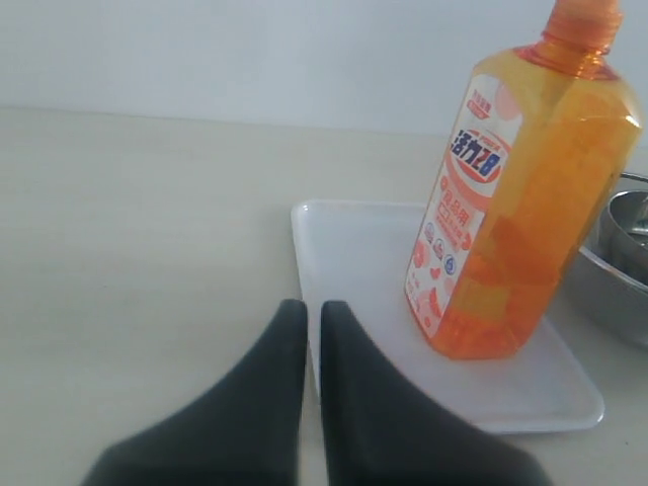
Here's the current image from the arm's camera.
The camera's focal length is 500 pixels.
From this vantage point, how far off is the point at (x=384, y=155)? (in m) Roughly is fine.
Approx. 0.64 metres
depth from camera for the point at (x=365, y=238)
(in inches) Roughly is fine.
Approx. 19 inches
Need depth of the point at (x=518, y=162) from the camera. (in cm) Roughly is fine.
Approx. 28 centimetres
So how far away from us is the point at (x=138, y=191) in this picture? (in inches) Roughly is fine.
Approx. 20 inches
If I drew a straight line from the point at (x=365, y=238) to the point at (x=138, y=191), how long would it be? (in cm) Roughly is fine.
Approx. 23 centimetres
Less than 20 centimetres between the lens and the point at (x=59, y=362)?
No
